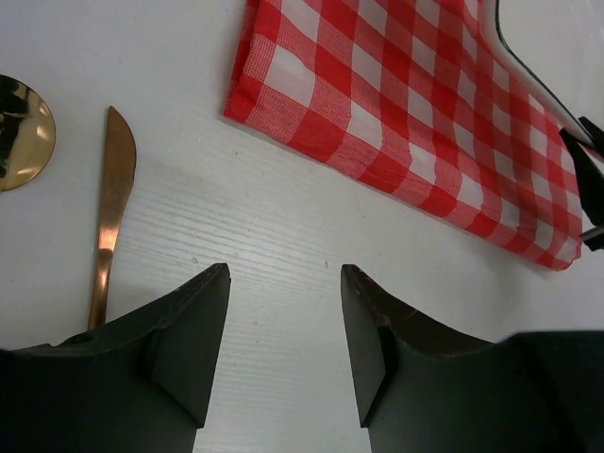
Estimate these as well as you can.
nearer the camera? pixel (370, 409) or the copper knife at (111, 209)
(A) pixel (370, 409) (B) the copper knife at (111, 209)
(A)
Camera distance of pixel (500, 209)?
(A) 13.6 inches (B) 27.2 inches (C) 19.3 inches (D) 38.5 inches
(A)
Which has more distance from the camera: pixel (422, 425) or pixel (396, 326)?
(A) pixel (396, 326) (B) pixel (422, 425)
(A)
Is the separation between pixel (414, 421) and the camera under 4 inches?
(A) No (B) Yes
(B)
please estimate depth for pixel (391, 397)
(A) 2.9 inches (B) 5.8 inches
(A)
how far apart the copper knife at (111, 209) and pixel (414, 421)
(A) 3.5 inches (B) 6.6 inches (C) 1.0 inches (D) 1.9 inches
(B)
